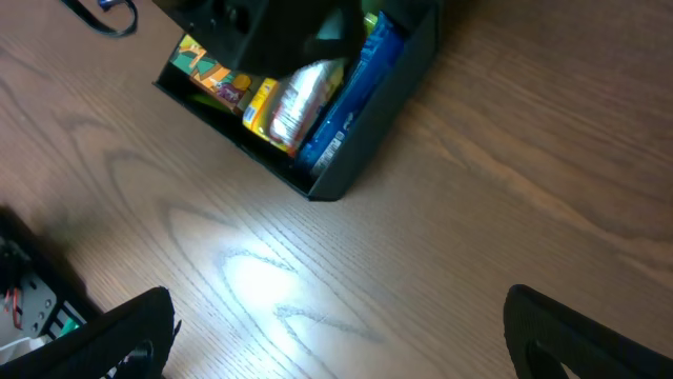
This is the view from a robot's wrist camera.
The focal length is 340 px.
Considering only straight-line distance, is the blue packet within 460 mm of the gripper's fingertips? Answer yes or no. yes
what's the camera-frame offset from the blue packet seen at [384, 45] to the box seen at [328, 190] (left/right, up/down, forward/back)? I need it in millimeters. Positive means left and down and forward. (49, 127, 3)
